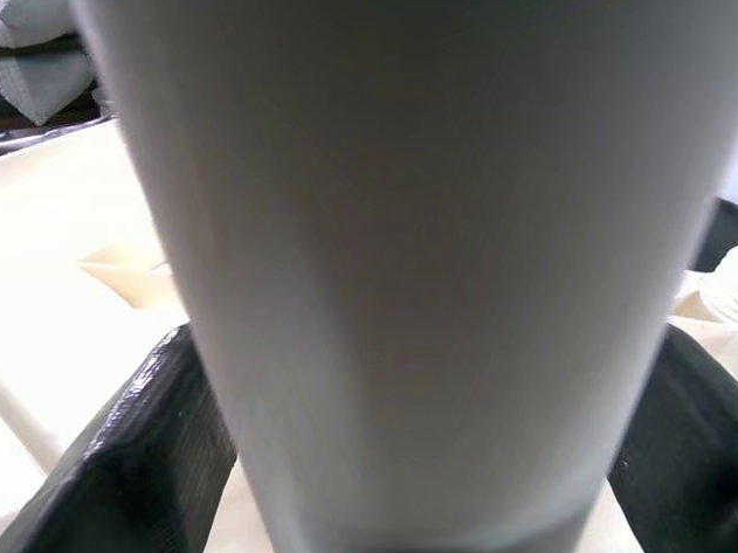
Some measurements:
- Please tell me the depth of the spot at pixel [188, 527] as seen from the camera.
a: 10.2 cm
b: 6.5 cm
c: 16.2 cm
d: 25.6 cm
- b: 6.5 cm
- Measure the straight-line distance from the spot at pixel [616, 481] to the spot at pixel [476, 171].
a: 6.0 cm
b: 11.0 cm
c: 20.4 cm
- a: 6.0 cm
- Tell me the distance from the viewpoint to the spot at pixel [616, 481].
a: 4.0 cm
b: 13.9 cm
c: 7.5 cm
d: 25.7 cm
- c: 7.5 cm
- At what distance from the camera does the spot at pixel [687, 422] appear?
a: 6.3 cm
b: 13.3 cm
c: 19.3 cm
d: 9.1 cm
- a: 6.3 cm
